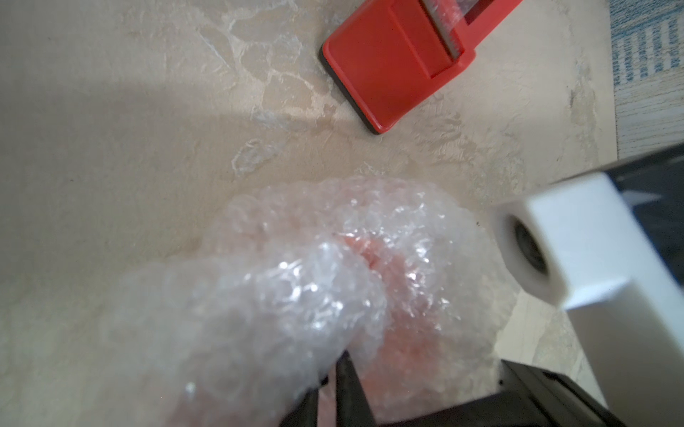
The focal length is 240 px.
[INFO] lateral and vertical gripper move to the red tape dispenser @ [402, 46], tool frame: Right by 3 cm, up by 10 cm.
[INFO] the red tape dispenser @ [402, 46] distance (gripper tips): 13 cm.
